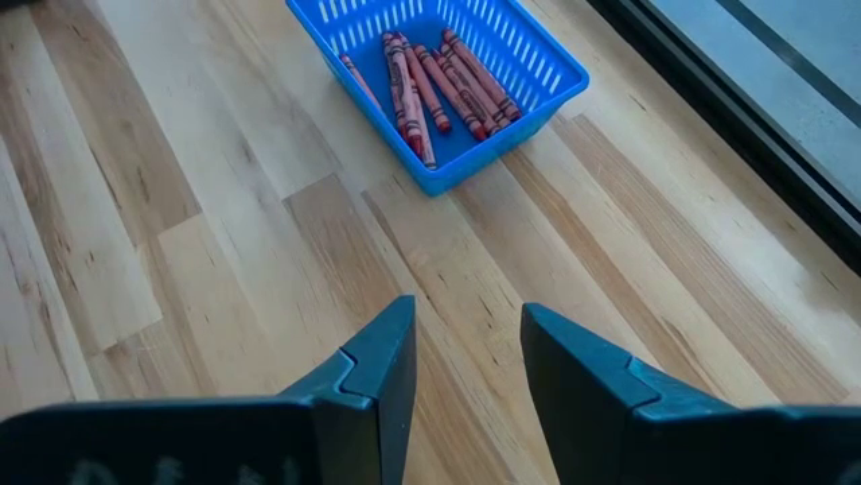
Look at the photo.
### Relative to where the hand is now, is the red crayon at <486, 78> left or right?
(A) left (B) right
(B) right

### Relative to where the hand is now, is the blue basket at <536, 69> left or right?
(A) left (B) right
(B) right

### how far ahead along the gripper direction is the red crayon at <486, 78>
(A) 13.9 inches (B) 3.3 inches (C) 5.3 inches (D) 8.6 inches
(D) 8.6 inches

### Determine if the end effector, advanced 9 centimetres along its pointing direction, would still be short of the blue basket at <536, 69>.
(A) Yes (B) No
(A) Yes

